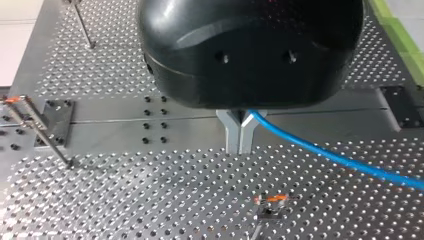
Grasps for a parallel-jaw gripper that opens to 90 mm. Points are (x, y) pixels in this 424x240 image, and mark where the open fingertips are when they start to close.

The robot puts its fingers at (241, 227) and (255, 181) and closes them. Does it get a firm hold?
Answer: No

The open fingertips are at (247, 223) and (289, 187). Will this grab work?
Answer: Yes

